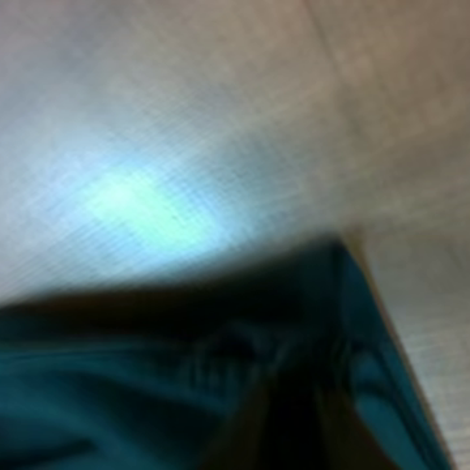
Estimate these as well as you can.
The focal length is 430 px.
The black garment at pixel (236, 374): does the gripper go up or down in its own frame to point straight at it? down
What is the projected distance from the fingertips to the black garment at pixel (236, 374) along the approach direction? about 8.7 centimetres
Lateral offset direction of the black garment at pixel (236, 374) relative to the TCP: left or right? left
